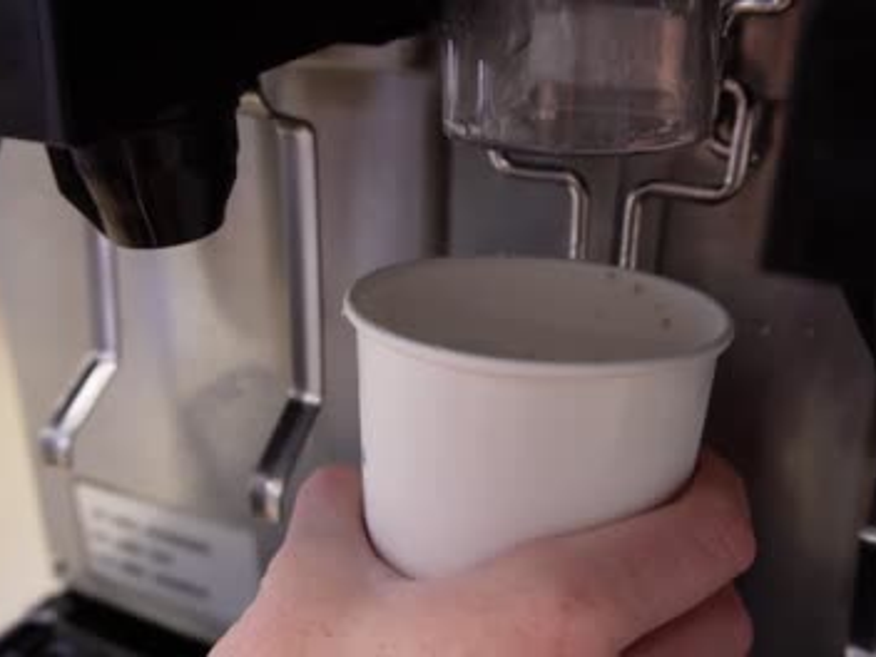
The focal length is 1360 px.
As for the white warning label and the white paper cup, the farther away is the white warning label.
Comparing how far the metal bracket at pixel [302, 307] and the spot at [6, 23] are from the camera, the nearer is the spot at [6, 23].
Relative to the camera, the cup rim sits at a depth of 291 millimetres.
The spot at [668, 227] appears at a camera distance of 364 millimetres.
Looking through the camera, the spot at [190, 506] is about 461 millimetres away.
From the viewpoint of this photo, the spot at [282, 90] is 395 millimetres away.
